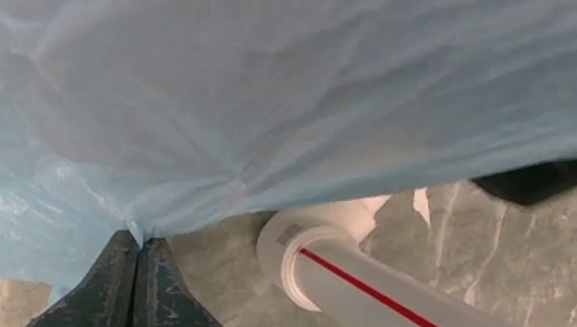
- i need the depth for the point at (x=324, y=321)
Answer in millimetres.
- 314 millimetres, roughly.
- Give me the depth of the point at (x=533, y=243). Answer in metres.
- Roughly 0.345 metres.
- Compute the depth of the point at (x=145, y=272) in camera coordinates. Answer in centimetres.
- I'd say 11.3 centimetres.
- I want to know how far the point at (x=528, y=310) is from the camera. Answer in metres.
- It's roughly 0.349 metres from the lens.
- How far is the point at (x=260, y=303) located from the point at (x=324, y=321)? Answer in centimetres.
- Best guess: 3.3 centimetres.
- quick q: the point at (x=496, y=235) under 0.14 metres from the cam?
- No
